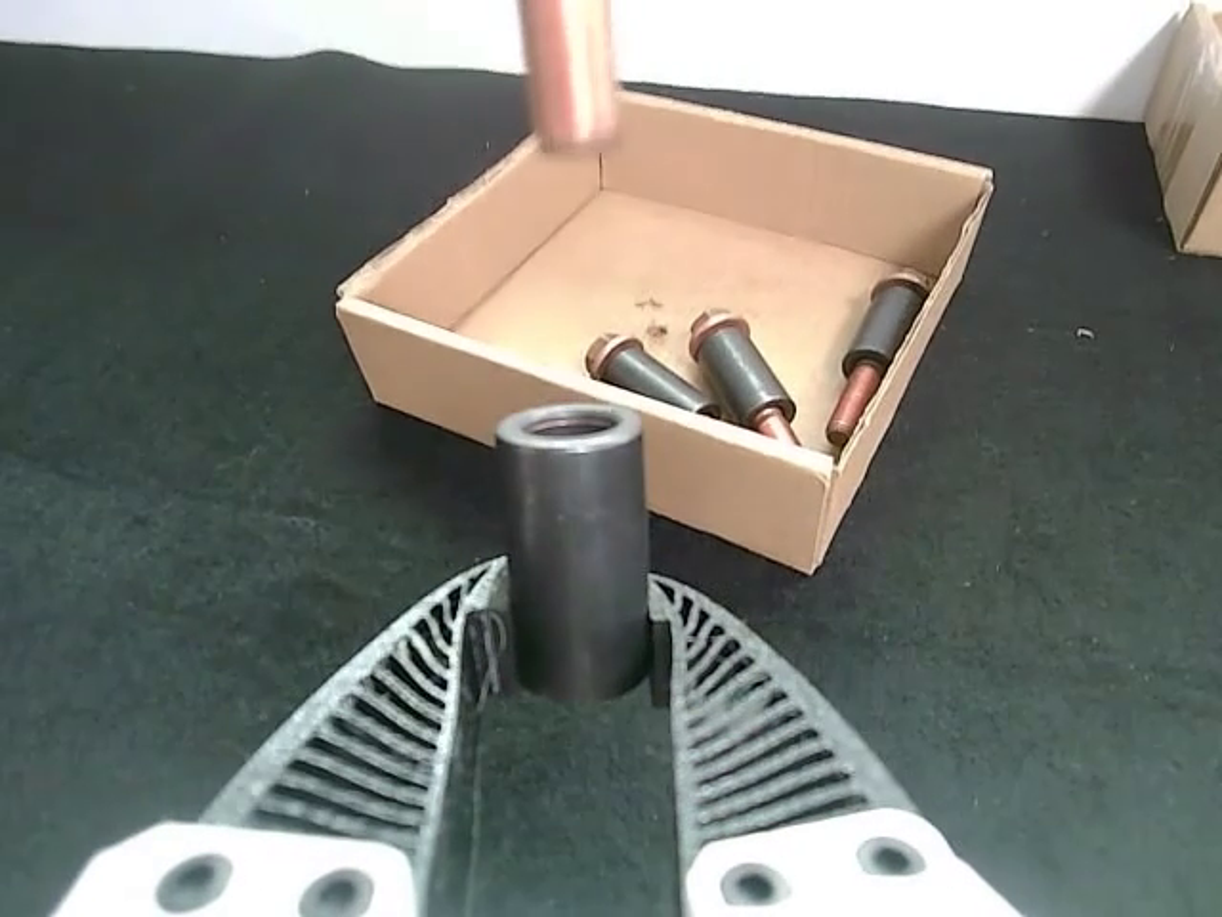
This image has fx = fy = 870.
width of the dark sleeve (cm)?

about 1.9 cm

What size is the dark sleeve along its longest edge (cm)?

about 4.2 cm

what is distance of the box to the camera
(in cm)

about 26.5 cm

